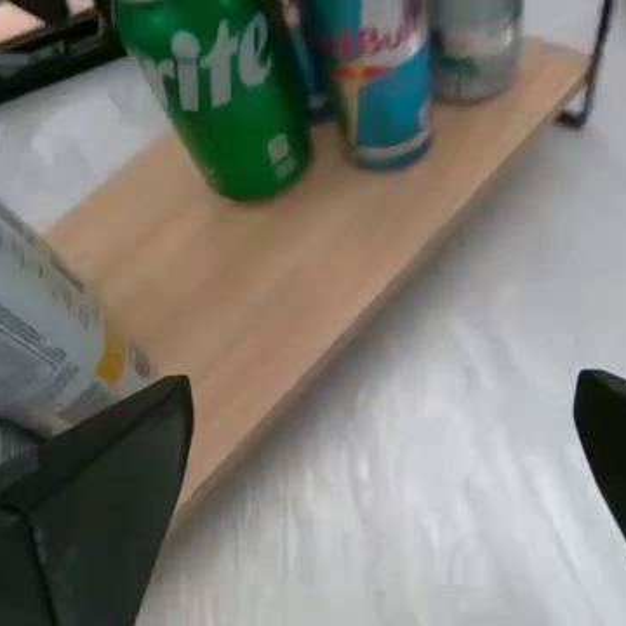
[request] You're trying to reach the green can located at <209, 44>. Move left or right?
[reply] left
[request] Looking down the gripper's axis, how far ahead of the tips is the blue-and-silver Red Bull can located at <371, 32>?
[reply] 16cm
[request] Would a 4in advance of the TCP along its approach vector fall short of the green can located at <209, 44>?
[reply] yes
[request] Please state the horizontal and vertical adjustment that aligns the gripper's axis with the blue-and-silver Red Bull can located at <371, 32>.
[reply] 1cm right / 8cm up
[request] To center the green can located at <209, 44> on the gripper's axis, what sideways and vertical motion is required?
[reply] 6cm left / 8cm up
